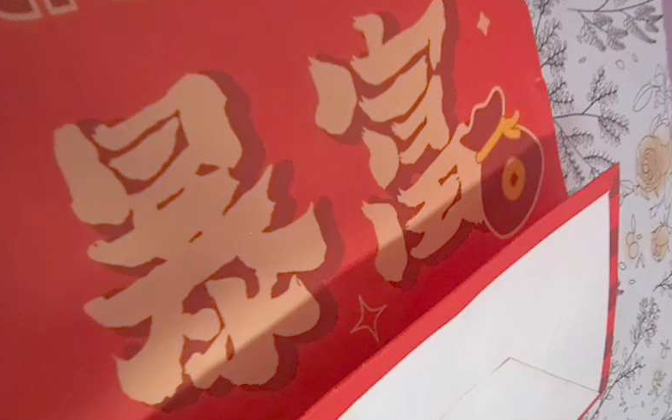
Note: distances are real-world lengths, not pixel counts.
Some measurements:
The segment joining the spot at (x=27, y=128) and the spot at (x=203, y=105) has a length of 3.6 cm.
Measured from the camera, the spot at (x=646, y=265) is 27.5 cm away.
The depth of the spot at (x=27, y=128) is 13.7 cm.
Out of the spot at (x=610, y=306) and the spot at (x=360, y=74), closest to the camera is the spot at (x=360, y=74).
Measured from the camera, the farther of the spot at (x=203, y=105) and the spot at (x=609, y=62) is the spot at (x=609, y=62).
